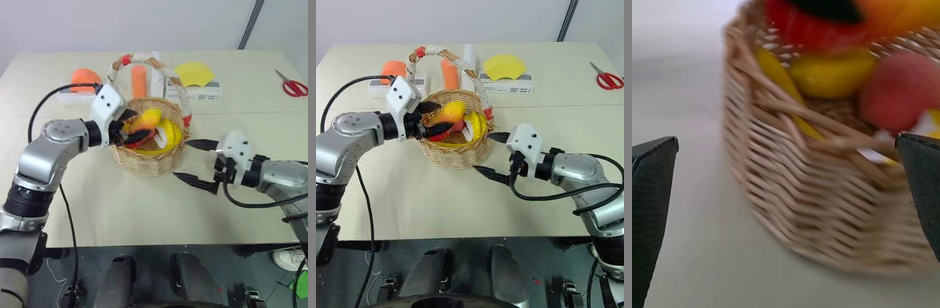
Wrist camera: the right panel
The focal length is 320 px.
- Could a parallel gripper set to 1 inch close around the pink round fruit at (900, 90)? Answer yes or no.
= No.
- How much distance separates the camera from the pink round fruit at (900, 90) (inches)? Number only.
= 9.1
